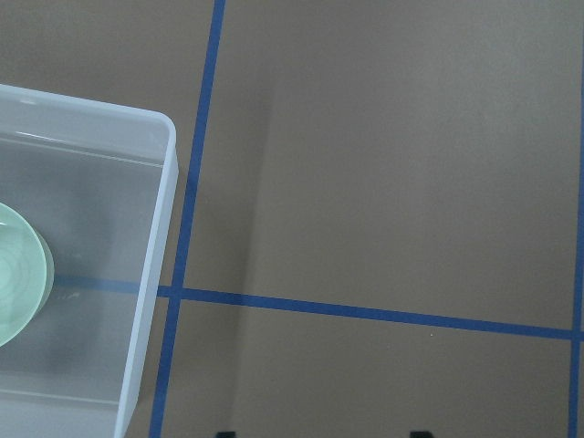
Input: How far does point (378, 19) lie from the point of view of this shot, in m?
Output: 0.427 m
Input: How far does point (5, 112) lie from the point of view of this shot, in m?
Output: 0.320 m
Input: How far does point (210, 218) lie from the point of view of this shot, in m?
Output: 0.385 m
Input: How far does point (265, 182) lie from the point of view of this shot, in m?
Output: 0.395 m
Input: How far does point (489, 372) lie from the point of view of this shot, in m?
Output: 0.411 m
